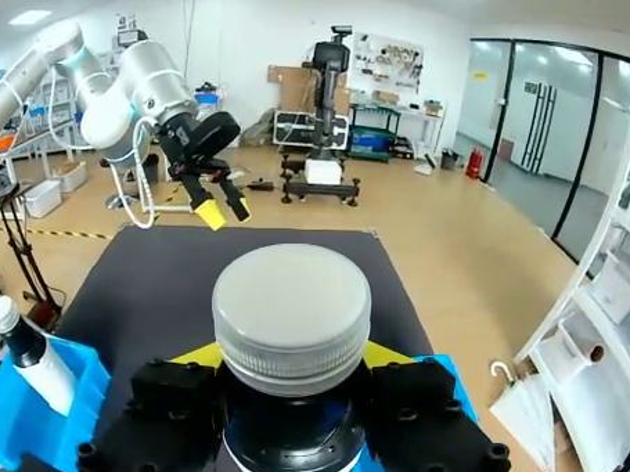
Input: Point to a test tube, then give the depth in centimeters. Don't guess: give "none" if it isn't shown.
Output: none
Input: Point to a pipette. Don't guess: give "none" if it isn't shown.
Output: none
Input: Say the depth of the cap at pixel 292,313. (Unit: centimeters) Roughly is fine. Number only. Don't guess: give "none" if it isn't shown.
Output: 7
